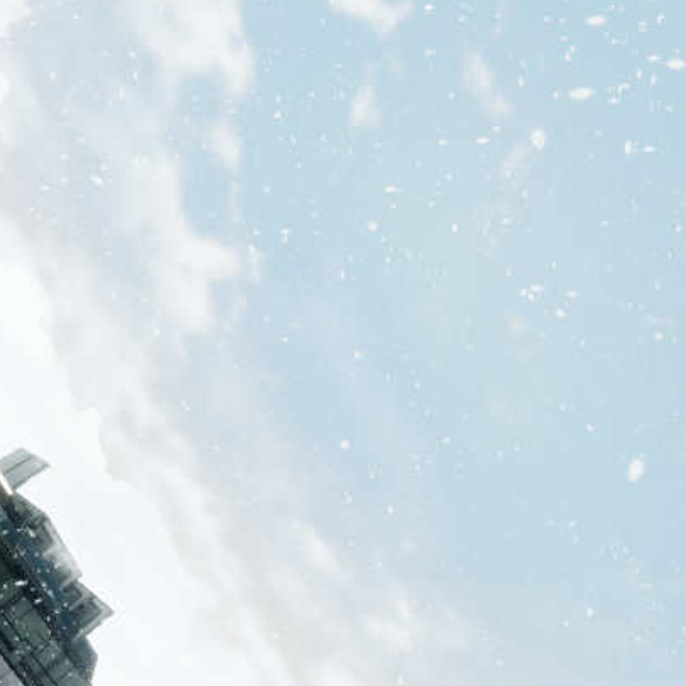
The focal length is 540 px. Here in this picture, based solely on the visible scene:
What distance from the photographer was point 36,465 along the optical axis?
24337 mm

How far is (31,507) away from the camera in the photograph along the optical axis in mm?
21119

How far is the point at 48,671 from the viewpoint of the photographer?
747 inches

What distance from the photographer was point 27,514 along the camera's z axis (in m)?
20.8

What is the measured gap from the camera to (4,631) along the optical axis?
1763 centimetres

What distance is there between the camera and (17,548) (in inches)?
696

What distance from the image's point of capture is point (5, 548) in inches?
710
